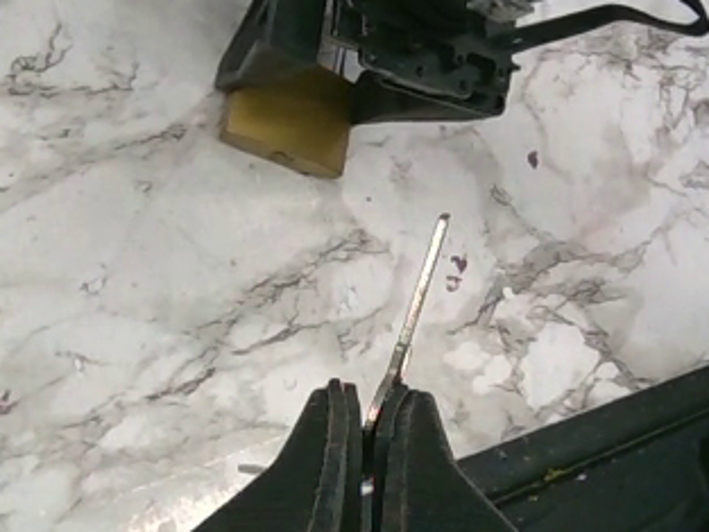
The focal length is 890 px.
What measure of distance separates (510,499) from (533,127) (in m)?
0.198

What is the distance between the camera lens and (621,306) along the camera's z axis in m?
0.498

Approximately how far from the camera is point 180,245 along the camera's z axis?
0.372 metres

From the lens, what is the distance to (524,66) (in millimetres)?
482

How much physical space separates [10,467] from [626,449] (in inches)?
12.71

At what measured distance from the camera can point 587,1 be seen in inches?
20.35

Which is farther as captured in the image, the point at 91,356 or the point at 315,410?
the point at 91,356

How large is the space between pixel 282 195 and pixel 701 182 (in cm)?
29.3

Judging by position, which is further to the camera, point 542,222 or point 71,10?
point 542,222

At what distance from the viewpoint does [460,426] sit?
1.413ft

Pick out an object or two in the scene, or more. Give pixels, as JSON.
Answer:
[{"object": "key", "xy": [417, 299]}]

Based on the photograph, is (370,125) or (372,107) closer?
(372,107)

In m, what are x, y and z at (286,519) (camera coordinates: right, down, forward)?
(-0.007, 0.026, 0.089)

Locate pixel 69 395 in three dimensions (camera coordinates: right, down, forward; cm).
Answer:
(-10.7, 4.9, 34.1)

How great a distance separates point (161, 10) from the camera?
382mm

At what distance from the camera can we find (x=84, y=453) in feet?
1.120

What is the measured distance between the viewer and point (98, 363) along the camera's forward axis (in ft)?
1.145

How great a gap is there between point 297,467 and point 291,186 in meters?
0.302
